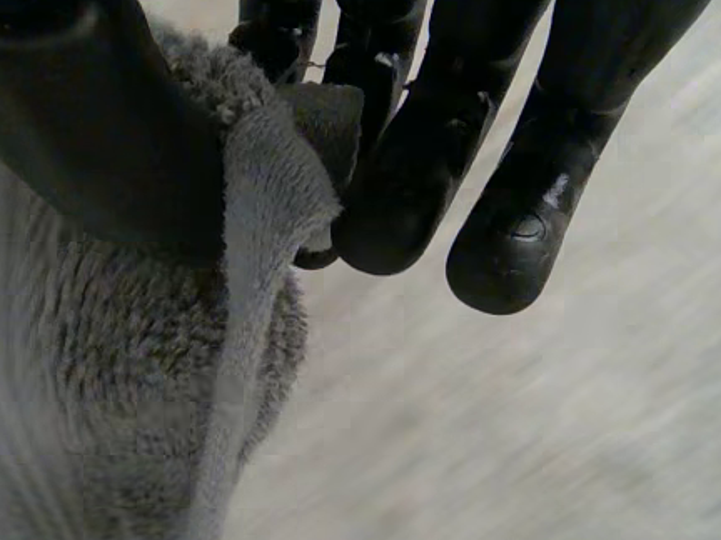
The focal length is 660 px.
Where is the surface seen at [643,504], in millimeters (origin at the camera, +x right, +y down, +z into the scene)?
(230, 192, 548)

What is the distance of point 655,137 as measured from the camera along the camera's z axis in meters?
0.692

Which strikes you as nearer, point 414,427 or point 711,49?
point 414,427

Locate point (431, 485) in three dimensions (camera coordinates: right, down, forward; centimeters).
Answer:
(6.0, 18.4, 55.8)

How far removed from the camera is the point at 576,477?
55.8cm

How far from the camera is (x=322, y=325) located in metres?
0.621

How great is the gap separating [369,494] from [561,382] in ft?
0.639

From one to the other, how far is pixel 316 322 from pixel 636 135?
1.217 ft

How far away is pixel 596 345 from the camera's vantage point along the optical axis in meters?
0.605

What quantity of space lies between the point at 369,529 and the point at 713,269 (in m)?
0.390

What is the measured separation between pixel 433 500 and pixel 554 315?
0.663 feet

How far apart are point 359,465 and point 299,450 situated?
0.178 feet

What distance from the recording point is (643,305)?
620 mm

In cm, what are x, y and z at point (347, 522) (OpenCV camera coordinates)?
(-1.0, 21.4, 54.6)

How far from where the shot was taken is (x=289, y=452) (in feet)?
1.875

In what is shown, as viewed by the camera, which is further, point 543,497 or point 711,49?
point 711,49

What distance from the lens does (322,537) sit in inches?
21.30

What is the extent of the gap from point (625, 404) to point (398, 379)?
194 millimetres

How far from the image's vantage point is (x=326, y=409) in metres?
0.588

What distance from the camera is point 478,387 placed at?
0.593 meters
